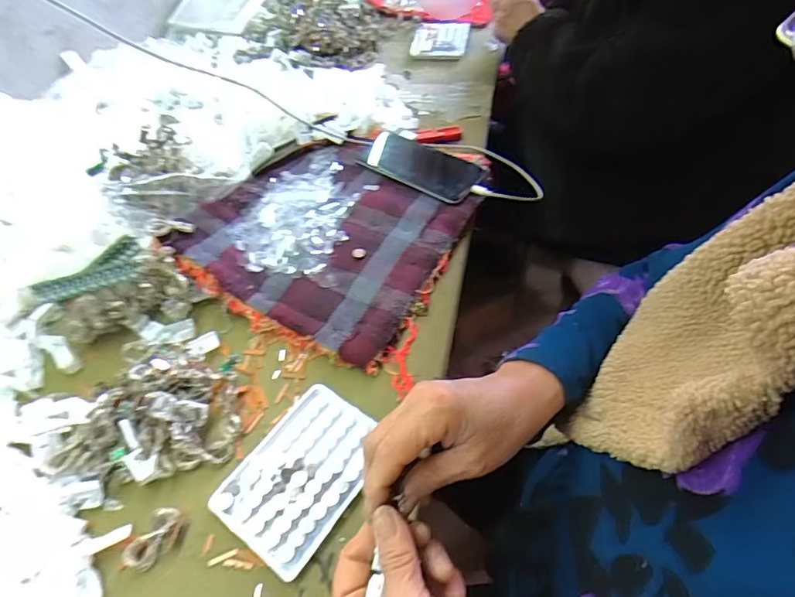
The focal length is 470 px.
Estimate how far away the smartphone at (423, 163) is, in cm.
61.0
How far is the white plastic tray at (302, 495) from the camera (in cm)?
38.6
